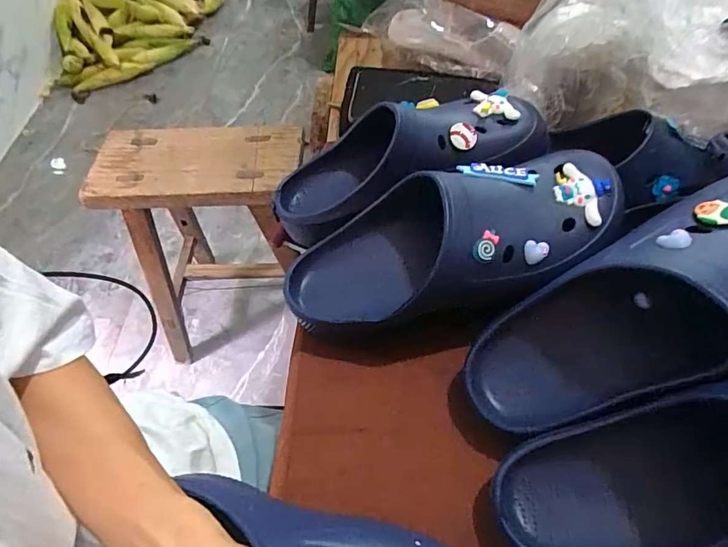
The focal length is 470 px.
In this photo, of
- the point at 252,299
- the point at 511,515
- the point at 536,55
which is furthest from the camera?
the point at 252,299

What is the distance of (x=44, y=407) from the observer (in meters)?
0.30

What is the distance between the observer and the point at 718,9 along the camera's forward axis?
0.43 metres

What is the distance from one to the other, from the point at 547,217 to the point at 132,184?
668 mm

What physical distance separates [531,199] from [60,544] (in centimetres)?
39.0

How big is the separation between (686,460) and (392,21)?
1.949 feet

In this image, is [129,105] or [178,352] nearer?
[178,352]

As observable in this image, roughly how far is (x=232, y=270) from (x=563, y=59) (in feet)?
2.68

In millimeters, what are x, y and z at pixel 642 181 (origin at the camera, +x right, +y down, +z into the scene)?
(257, -85, 432)

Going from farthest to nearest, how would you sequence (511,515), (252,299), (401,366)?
(252,299)
(401,366)
(511,515)

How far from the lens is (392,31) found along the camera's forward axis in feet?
2.15

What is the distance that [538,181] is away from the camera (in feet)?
1.25

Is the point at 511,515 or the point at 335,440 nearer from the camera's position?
the point at 511,515

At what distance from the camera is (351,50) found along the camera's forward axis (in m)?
0.71

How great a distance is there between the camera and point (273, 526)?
0.28 m

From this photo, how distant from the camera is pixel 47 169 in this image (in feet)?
5.72

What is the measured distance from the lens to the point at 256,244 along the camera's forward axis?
1.34 meters

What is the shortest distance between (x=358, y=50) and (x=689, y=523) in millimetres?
683

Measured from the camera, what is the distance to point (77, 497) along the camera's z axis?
11.26 inches

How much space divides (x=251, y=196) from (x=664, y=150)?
21.94 inches

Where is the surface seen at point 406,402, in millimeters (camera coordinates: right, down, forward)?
(36, 107, 392)

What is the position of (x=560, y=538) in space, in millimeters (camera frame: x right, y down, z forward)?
(125, 168, 299)

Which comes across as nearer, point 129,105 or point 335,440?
point 335,440
